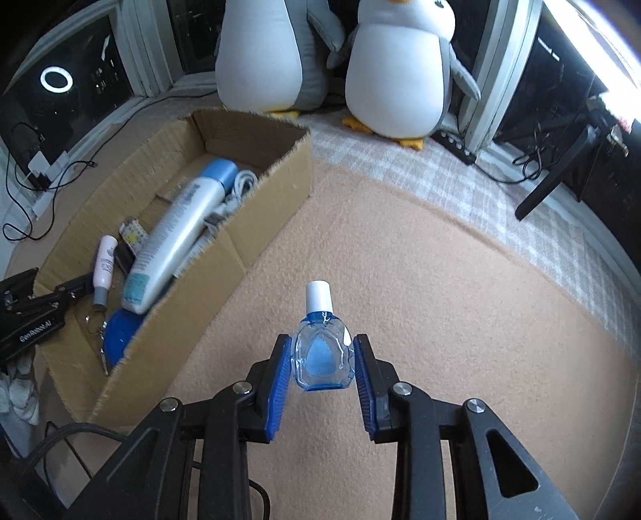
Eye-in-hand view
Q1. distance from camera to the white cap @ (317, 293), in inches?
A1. 5.0 inches

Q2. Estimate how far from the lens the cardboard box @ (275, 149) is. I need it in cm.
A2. 19.8 centimetres

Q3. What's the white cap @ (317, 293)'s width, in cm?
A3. 1.3 centimetres

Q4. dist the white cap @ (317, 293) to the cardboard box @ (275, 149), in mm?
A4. 147 millimetres

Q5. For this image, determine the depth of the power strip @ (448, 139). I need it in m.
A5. 0.258 metres

